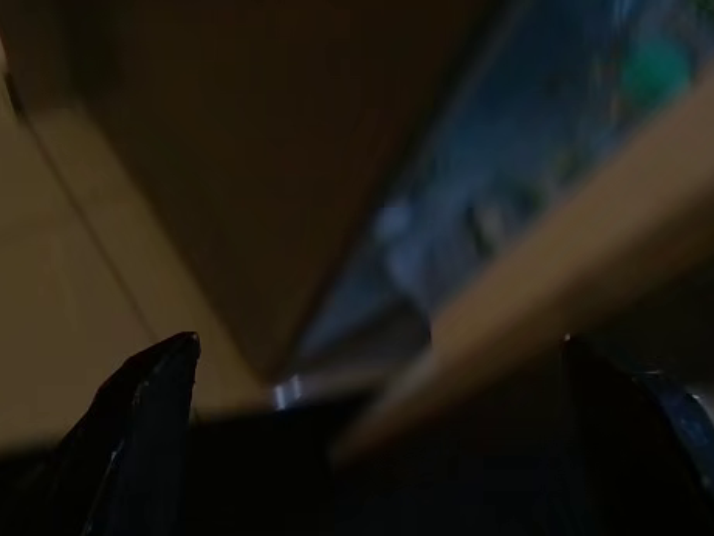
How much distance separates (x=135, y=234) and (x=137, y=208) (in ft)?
0.123

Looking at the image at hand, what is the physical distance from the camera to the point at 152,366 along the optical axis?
0.095 metres

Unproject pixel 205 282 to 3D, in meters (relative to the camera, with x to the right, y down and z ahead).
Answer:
(-0.196, 0.019, 0.826)

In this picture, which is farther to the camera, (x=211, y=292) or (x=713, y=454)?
(x=211, y=292)

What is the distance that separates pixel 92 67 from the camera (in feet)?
2.536

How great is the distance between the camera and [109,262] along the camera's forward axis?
86.8 centimetres

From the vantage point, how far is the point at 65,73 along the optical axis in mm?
828

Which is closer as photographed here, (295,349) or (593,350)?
(593,350)

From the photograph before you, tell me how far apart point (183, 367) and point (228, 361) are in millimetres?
744

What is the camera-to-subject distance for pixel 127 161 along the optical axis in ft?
2.772

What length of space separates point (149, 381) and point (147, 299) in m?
0.800

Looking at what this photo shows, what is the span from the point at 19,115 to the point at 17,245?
194mm

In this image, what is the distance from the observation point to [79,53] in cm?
78.0

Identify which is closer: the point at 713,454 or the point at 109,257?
the point at 713,454

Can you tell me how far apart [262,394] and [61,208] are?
1.279ft

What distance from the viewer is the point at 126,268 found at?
864 millimetres

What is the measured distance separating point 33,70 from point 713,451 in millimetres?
902

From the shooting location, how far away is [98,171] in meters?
0.917

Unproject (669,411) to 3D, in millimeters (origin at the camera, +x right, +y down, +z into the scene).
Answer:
(39, 18, 81)

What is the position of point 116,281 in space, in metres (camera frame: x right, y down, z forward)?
(-0.323, 0.018, 0.854)

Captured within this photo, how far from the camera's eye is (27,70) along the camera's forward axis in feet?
2.643
